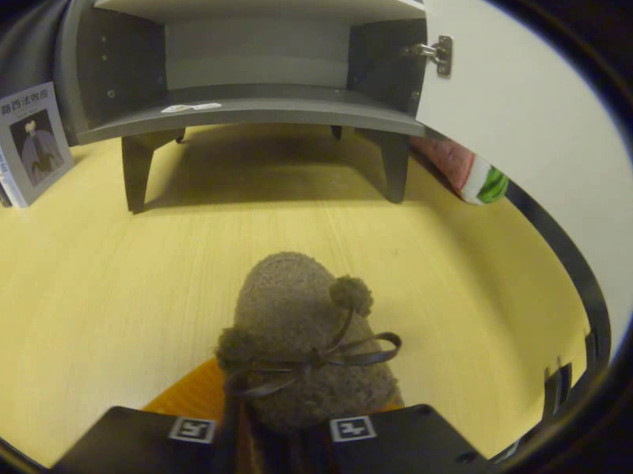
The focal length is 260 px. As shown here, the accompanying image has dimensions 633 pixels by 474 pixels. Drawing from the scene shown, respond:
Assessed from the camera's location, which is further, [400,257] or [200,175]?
[200,175]

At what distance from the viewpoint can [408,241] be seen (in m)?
0.277

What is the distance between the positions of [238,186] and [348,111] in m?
0.175

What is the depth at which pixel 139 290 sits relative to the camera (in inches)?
6.85

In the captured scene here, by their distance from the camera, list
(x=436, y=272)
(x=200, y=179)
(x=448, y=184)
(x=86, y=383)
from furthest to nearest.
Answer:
(x=448, y=184) > (x=200, y=179) > (x=436, y=272) > (x=86, y=383)

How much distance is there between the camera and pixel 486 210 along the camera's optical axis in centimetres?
38.7

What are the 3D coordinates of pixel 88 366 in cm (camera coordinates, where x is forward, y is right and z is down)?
(10.8, -16.0, 10.8)

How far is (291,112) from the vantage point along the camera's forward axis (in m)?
0.210

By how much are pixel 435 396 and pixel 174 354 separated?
193 millimetres

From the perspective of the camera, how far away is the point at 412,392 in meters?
0.144

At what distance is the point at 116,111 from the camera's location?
0.188 meters

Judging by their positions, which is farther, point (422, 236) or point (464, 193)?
point (464, 193)

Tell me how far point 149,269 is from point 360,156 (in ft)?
1.332

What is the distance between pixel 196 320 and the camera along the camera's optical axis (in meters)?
0.165

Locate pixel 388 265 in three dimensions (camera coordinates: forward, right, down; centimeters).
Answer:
(24.3, 7.0, 3.0)

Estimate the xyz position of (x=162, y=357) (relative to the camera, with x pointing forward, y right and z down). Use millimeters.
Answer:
(136, -102, 94)

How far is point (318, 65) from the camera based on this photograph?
37.6 centimetres

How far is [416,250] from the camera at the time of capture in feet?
0.878

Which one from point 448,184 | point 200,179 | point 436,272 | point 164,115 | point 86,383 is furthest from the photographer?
point 448,184

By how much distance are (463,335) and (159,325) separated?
0.252m

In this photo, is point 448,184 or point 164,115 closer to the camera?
point 164,115

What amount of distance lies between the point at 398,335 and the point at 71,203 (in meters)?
0.450

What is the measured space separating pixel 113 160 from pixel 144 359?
1.478 feet
